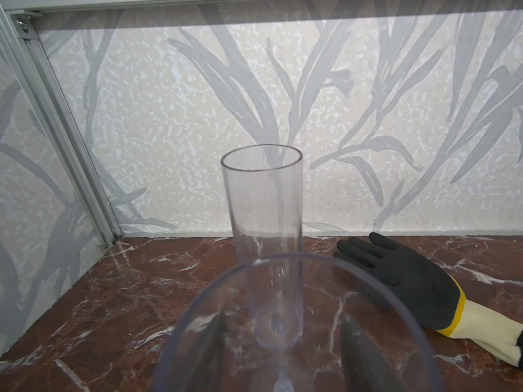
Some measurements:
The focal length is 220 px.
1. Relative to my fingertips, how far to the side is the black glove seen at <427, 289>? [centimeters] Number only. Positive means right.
19.9
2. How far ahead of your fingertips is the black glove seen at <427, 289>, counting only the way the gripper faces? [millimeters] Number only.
154
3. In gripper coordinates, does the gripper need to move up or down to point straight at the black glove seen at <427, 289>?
down
